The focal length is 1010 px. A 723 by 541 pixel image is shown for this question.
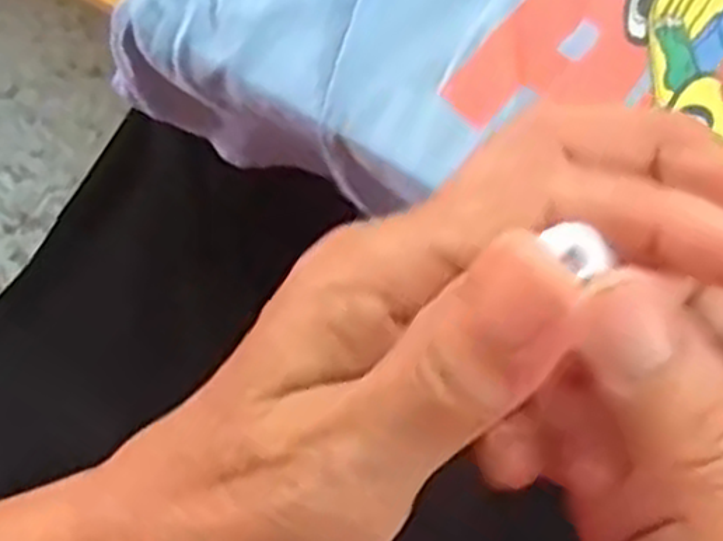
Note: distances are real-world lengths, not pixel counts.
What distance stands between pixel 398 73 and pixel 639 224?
0.14 meters

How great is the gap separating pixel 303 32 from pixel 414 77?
36 millimetres

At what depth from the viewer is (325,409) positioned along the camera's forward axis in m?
0.18

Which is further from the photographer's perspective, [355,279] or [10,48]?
[10,48]

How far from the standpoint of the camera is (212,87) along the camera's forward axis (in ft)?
1.02

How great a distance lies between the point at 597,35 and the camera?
0.30 meters

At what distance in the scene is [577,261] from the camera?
17.9 cm

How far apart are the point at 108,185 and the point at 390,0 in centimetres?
20.3

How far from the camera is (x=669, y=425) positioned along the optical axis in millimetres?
168

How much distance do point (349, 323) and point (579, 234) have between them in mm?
46

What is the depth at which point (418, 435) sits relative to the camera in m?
0.17

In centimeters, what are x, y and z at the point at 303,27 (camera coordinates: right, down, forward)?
(-1.7, -7.3, 30.3)

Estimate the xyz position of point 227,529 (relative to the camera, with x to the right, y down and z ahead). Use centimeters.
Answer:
(-2.4, 4.7, 18.9)

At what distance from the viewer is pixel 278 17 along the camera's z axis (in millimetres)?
304

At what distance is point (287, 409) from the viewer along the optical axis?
185mm

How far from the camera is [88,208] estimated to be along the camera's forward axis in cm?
45.9

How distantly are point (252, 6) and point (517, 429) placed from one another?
0.17 meters

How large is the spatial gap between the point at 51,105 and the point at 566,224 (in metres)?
0.74

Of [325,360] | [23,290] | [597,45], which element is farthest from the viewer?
[23,290]

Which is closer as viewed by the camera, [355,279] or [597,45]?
[355,279]

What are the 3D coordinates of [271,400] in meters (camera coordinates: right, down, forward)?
(-0.017, 0.024, 0.188)

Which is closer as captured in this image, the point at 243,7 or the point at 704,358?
the point at 704,358

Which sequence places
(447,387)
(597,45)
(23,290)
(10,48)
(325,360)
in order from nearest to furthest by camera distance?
(447,387)
(325,360)
(597,45)
(23,290)
(10,48)
